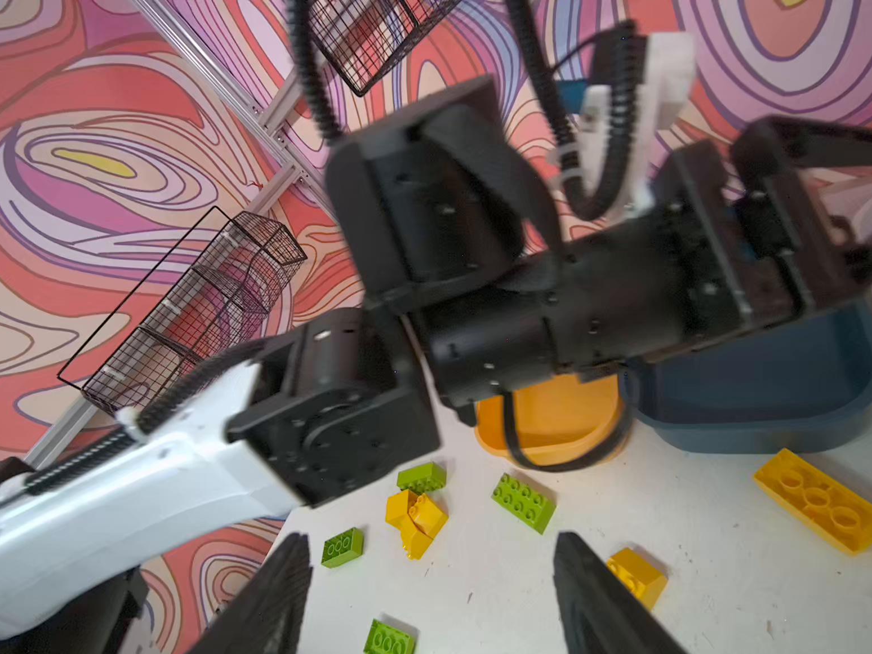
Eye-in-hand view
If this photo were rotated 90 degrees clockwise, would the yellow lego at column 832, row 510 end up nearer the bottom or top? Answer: Bottom.
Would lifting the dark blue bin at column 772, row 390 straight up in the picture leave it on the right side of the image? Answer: Yes.
